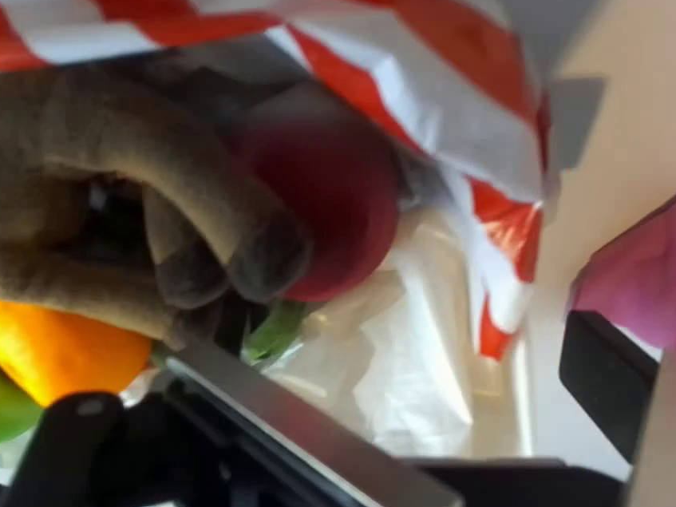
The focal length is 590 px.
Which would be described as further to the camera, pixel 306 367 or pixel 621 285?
pixel 621 285

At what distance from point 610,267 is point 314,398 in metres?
0.174

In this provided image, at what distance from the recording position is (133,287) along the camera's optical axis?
0.681 feet

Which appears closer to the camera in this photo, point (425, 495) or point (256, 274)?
point (425, 495)

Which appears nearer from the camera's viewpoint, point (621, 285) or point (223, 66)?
point (223, 66)

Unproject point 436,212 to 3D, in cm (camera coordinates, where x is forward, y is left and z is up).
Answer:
(22.7, -3.7, 1.6)

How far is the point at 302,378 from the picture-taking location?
247 mm

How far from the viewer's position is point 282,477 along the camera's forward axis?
8.5 cm

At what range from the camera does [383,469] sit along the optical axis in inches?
3.28

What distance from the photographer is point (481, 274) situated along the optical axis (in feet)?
0.719

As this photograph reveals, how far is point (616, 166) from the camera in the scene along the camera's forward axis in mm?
274

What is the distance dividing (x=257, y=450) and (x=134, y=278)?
0.136m

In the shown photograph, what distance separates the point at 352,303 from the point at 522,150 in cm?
10.7

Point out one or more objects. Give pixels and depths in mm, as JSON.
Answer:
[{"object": "red round fruit", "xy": [344, 220], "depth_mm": 200}, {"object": "red-and-white striped bag", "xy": [344, 21], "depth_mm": 145}]

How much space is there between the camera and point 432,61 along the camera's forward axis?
15.2 cm

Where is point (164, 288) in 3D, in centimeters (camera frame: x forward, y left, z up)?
(19.9, 6.0, -1.2)

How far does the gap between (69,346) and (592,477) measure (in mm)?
211

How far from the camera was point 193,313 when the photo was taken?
0.214 meters
